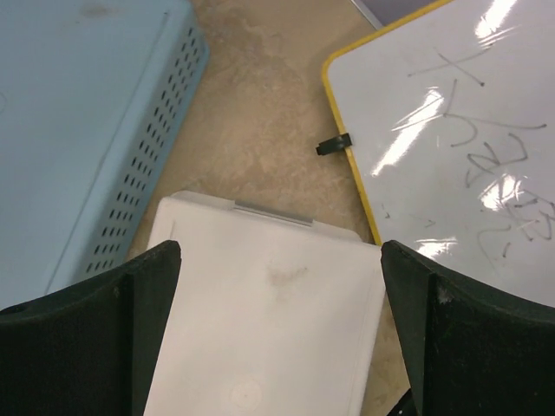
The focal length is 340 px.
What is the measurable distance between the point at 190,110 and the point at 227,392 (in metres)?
0.26

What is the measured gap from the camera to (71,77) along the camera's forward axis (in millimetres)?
244

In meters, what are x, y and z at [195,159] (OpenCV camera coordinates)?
(-0.088, -0.053, 0.340)

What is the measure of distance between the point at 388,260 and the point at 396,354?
0.891ft

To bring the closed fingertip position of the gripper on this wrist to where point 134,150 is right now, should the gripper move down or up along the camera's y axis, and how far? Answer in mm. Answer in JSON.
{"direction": "up", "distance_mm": 64}

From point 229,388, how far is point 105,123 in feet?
0.71

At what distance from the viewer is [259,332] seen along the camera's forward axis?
0.26 metres

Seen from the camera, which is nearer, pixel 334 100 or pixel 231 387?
pixel 231 387

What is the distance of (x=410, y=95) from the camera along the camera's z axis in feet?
1.03

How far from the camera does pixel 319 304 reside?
26.7 centimetres

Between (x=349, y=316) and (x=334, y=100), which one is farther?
(x=334, y=100)

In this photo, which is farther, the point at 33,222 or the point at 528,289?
the point at 528,289

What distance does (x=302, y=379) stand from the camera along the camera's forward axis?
10.35 inches

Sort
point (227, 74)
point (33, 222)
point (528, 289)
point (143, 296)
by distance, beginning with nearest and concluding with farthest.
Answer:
point (143, 296), point (33, 222), point (528, 289), point (227, 74)

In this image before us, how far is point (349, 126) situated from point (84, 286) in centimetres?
29.2

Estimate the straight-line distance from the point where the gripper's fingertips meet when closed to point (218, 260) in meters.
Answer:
0.12

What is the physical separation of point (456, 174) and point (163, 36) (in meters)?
0.27

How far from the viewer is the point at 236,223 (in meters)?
0.26

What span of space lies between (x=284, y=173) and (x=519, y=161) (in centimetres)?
21.3

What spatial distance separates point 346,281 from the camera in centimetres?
27.2

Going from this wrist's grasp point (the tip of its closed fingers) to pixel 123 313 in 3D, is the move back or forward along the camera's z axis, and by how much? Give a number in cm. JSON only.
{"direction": "back", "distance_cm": 5.2}

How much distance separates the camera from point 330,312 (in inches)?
10.58

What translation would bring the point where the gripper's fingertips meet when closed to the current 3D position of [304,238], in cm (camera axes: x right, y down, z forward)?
(1.8, 0.5, 12.0)

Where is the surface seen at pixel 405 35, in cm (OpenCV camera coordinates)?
(11.3, -16.4, 31.3)

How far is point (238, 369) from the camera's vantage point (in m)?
0.26

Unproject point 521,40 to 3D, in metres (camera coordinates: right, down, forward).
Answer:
(0.200, -0.144, 0.282)

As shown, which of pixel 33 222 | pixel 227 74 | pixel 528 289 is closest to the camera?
pixel 33 222
